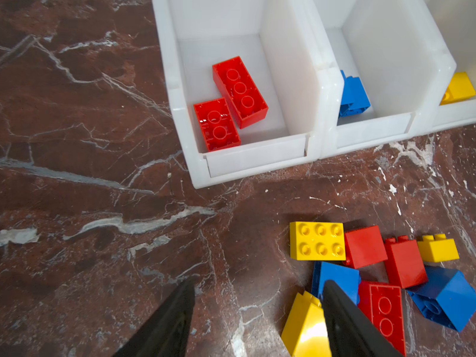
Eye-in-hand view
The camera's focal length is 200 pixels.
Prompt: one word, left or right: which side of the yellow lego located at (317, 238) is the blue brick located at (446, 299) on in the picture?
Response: right

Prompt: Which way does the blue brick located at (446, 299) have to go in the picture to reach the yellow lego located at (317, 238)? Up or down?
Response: up

